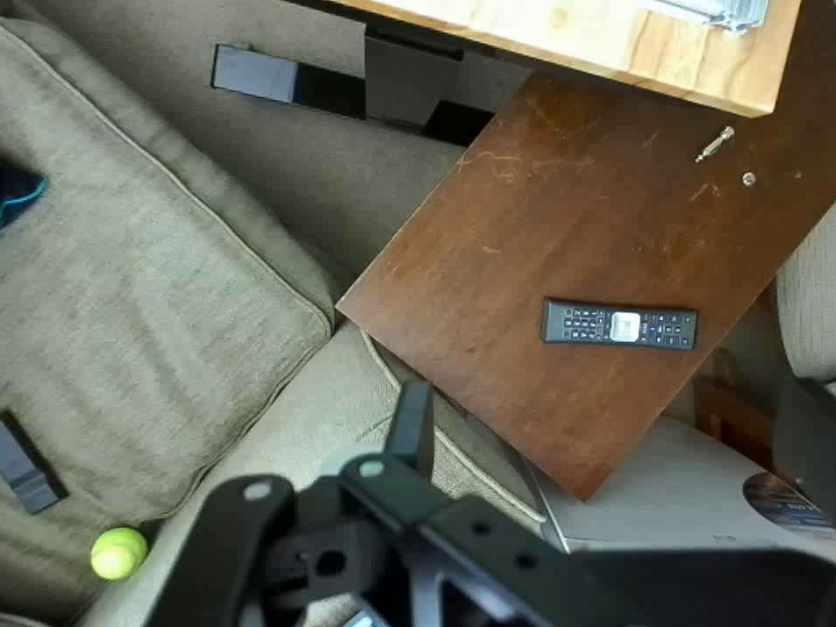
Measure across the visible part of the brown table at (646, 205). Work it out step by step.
Real size: about 40.0 cm
Endpoints: (514, 95), (755, 297)
Size in the image = sqrt((755 - 514)^2 + (297 - 95)^2) = 314 px
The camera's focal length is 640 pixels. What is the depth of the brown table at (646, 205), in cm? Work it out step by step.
Distance = focal length * real size / size in the image = 640 * 40.0 / 314 = 81.5 cm
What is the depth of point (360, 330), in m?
0.811
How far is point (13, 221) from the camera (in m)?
0.745
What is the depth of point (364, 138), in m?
1.207
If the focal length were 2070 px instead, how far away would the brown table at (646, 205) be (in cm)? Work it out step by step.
Distance = focal length * real size / size in the image = 2070 * 40.0 / 314 = 263.7 cm
